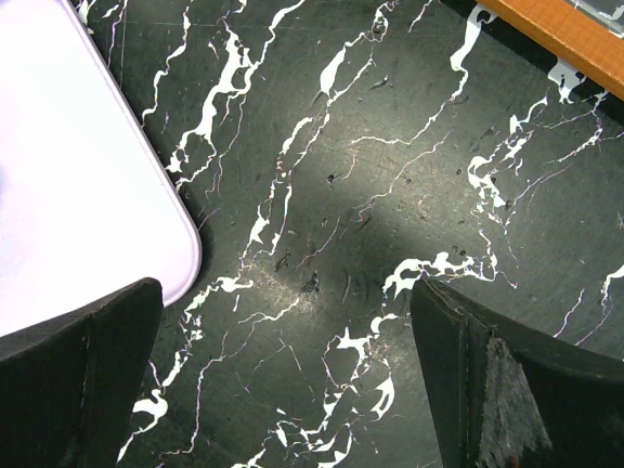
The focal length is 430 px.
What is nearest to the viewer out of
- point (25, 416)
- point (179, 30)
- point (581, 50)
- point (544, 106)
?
point (25, 416)

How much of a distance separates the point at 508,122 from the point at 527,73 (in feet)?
0.092

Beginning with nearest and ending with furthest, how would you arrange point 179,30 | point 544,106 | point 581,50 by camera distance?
point 581,50, point 544,106, point 179,30

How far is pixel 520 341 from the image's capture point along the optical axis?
8.8 cm

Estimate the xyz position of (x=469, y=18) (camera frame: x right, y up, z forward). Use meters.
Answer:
(0.086, 0.118, 0.233)

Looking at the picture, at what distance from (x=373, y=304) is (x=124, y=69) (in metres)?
0.209

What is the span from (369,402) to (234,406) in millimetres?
86

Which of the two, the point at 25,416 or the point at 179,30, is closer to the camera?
the point at 25,416

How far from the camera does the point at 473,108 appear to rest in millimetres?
237

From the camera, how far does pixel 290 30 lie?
0.806 feet

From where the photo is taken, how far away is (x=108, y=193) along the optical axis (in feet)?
0.869

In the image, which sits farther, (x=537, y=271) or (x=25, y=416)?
(x=537, y=271)

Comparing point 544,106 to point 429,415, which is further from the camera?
point 429,415

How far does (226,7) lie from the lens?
24.9 cm

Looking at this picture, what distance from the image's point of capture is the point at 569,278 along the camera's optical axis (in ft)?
0.779

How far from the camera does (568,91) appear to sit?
0.230m

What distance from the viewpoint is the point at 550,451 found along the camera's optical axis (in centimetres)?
6.9

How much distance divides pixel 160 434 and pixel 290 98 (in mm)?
232

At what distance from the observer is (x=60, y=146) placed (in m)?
0.267

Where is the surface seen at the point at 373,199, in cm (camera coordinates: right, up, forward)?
(3.5, 2.0, 24.8)

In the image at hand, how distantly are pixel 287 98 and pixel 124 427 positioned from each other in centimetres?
19.2

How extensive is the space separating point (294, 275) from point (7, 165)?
200mm

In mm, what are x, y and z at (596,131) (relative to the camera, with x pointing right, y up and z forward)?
(154, 55, 229)
